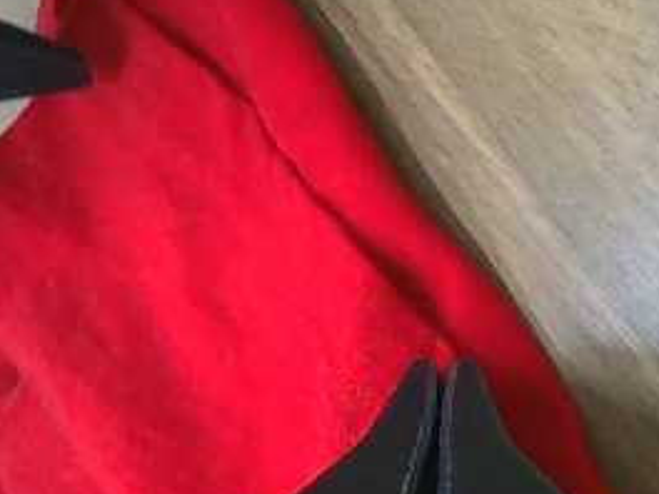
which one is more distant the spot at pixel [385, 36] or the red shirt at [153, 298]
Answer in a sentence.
Of the spot at pixel [385, 36] and the red shirt at [153, 298], the one sitting further away is the red shirt at [153, 298].
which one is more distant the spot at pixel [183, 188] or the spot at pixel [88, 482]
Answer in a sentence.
Of the spot at pixel [183, 188] and the spot at pixel [88, 482], the one sitting further away is the spot at pixel [88, 482].
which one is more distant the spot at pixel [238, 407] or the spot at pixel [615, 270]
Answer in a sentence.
Of the spot at pixel [238, 407] and the spot at pixel [615, 270], the one sitting further away is the spot at pixel [238, 407].
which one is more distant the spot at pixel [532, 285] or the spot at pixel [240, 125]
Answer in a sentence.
Of the spot at pixel [532, 285] and the spot at pixel [240, 125], the one sitting further away is the spot at pixel [240, 125].
